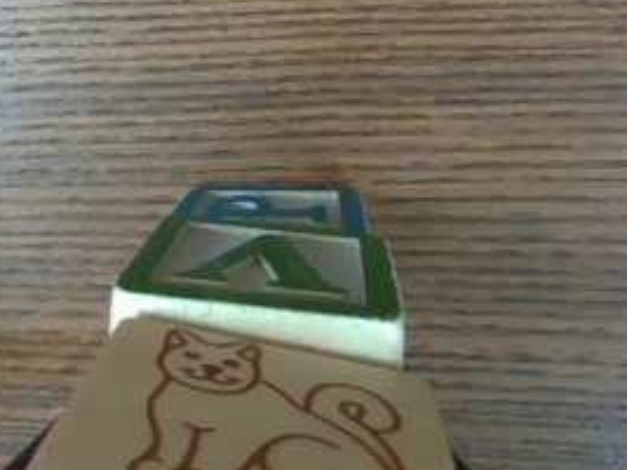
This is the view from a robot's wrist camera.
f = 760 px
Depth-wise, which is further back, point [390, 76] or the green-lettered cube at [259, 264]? point [390, 76]
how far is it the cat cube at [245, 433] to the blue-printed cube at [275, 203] 5.9 cm
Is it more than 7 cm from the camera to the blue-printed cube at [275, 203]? yes
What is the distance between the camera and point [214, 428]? 6.9 cm
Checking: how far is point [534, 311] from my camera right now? 13.9 cm
